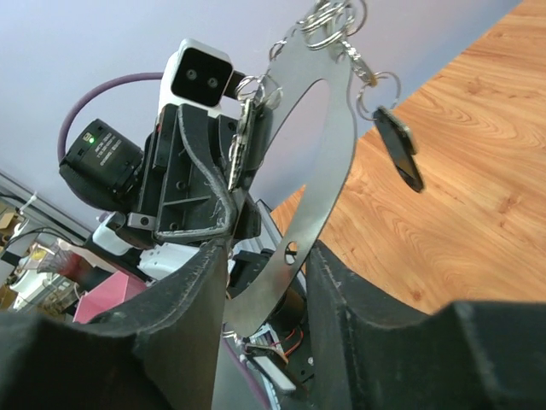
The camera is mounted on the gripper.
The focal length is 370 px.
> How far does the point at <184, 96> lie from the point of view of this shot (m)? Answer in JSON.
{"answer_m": 0.291}
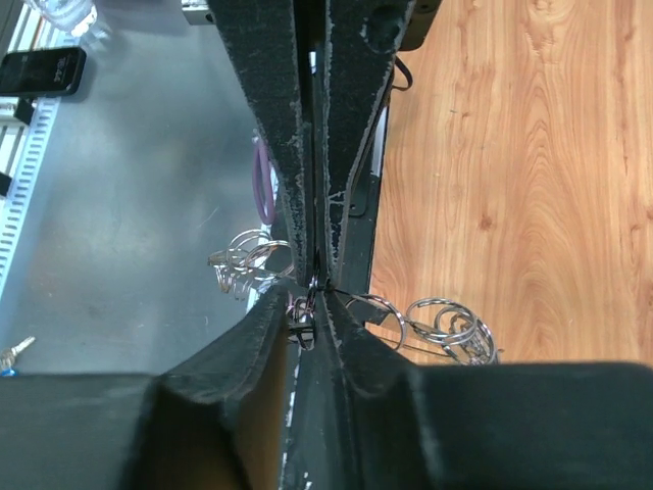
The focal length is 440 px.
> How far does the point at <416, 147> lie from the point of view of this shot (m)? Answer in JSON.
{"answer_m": 0.510}
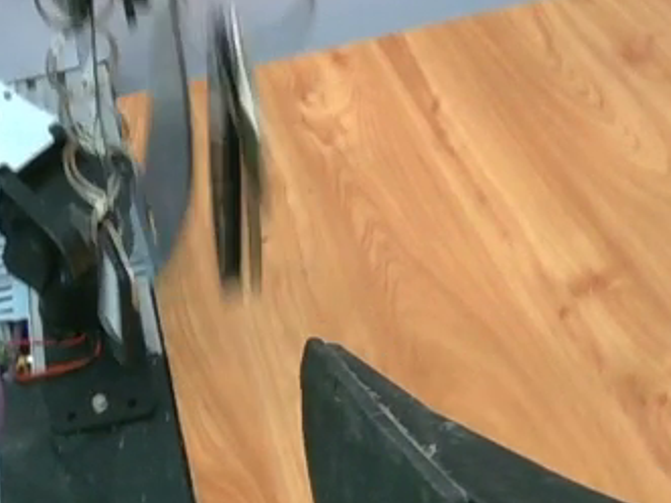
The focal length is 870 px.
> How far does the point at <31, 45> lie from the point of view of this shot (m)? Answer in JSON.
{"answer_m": 0.785}
